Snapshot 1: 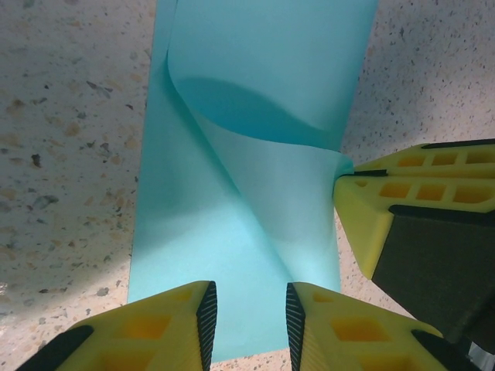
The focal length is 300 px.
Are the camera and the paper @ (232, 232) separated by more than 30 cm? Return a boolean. false
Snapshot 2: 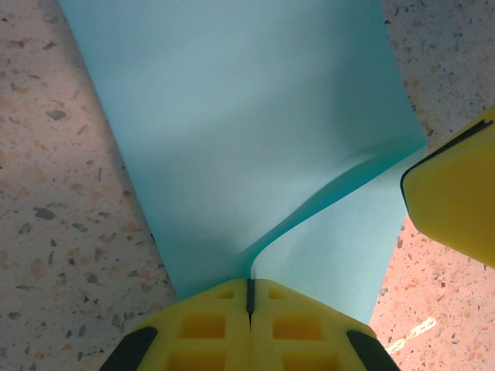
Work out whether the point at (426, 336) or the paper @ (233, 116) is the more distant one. the point at (426, 336)
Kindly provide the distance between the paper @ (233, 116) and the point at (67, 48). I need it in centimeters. 4.8 cm
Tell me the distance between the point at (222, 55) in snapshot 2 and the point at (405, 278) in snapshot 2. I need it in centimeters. 10.1 cm
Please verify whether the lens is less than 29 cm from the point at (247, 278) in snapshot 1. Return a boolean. true
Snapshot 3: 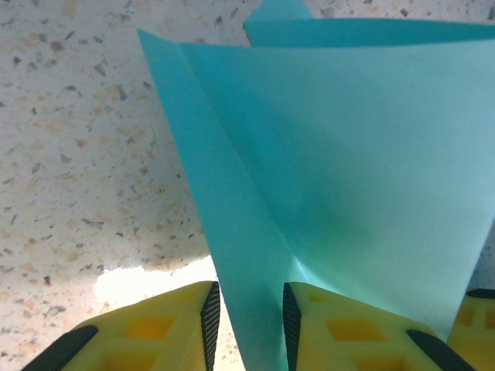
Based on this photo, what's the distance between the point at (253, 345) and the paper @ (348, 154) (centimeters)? 7.0 cm
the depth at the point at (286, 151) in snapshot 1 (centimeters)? 12.4 cm
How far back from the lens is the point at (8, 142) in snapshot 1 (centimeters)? 7.7 cm
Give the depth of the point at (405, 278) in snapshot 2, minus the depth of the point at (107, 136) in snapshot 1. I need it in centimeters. 2.2 cm
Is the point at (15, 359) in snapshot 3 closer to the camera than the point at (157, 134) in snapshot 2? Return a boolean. false
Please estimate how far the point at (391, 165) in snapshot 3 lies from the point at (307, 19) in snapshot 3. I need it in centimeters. 5.7 cm
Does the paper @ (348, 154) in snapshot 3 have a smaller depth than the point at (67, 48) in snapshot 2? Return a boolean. false
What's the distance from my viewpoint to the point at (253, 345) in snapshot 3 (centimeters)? 9.6 cm
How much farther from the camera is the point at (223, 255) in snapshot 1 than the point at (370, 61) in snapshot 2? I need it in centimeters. 2.5 cm
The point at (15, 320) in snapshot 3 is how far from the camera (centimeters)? 10.4 cm
